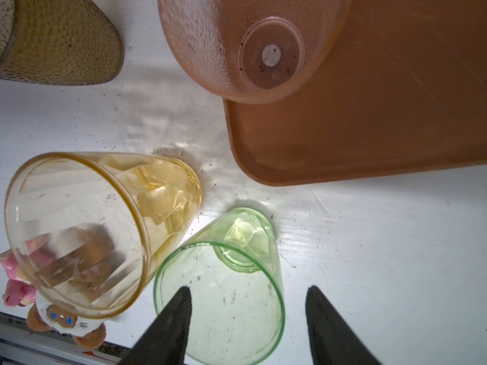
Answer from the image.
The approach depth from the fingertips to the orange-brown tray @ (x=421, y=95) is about 0.082 m.
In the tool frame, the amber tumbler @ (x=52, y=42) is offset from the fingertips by 0.108 m left, 0.100 m up and 0.073 m forward.
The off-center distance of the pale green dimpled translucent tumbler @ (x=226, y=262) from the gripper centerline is 0.019 m left.
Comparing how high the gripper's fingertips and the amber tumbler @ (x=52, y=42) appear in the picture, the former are lower.
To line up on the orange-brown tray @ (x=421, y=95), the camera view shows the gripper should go up.
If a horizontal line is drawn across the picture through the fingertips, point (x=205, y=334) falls below it.
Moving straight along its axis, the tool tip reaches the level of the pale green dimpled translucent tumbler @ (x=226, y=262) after 0.074 m.
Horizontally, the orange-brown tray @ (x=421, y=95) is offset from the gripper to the right.
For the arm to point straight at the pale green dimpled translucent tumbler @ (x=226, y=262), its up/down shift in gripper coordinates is 0.061 m down.
